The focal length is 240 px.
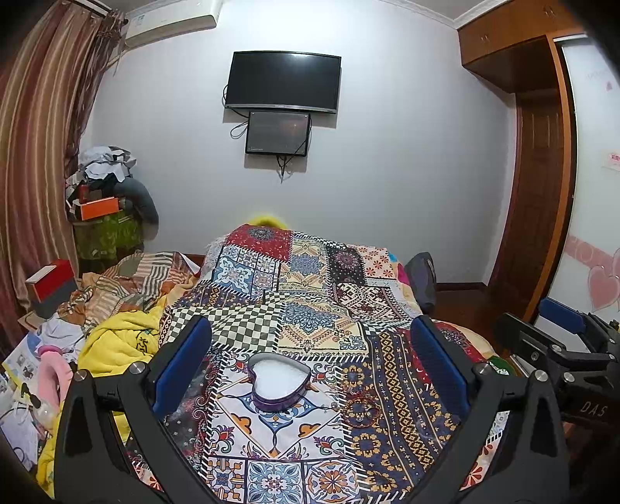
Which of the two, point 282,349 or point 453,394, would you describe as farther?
point 282,349

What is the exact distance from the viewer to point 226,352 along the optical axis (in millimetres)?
380

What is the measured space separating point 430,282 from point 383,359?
1385 mm

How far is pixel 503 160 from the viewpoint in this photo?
1.539 metres

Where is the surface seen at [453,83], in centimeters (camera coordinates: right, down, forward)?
(114.7, -133.7, 130.6)

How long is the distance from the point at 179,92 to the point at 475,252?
2775 mm

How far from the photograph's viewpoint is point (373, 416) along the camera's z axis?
0.949ft

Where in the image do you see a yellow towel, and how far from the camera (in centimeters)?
(116, 341), 36.8 centimeters

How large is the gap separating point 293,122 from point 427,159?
0.996m

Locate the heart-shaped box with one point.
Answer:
(279, 382)

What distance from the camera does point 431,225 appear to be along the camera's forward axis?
1.708m

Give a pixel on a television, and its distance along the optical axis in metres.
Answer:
[283, 81], 1.235 metres

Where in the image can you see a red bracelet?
(362, 411)

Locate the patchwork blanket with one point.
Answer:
(310, 295)

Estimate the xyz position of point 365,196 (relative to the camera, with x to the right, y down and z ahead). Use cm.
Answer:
(38.0, -37.1, 160.4)

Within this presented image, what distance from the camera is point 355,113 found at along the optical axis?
54.97 inches

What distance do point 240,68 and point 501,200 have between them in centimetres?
240.6

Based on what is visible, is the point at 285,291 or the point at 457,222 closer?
the point at 285,291

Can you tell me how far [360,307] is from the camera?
71.7 centimetres

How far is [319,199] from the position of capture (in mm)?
1595

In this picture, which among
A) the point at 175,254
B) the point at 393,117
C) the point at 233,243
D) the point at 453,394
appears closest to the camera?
the point at 453,394

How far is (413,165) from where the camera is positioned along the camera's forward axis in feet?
5.053
